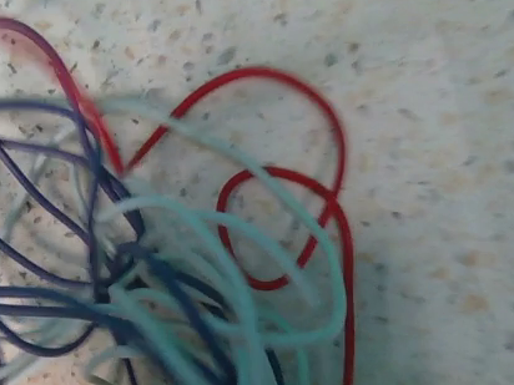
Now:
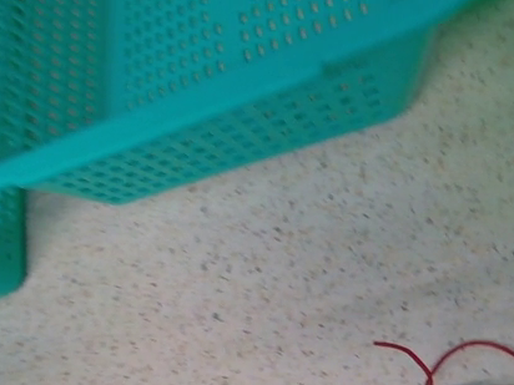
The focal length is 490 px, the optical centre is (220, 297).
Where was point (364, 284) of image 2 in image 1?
out of view
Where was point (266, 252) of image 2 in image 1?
out of view
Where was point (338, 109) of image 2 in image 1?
out of view
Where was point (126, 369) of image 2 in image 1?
out of view
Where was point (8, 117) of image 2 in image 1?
out of view
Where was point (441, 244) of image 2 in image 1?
out of view
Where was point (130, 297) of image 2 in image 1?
out of view
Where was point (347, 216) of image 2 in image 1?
out of view
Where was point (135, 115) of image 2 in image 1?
out of view
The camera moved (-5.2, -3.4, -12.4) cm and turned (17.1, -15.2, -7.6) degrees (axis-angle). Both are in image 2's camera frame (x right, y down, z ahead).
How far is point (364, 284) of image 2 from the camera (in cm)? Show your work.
In image 1: out of view, so can't triangulate
Depth ~ 24.1 cm
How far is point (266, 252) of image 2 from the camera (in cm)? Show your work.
In image 1: out of view, so can't triangulate
Depth ~ 26.9 cm
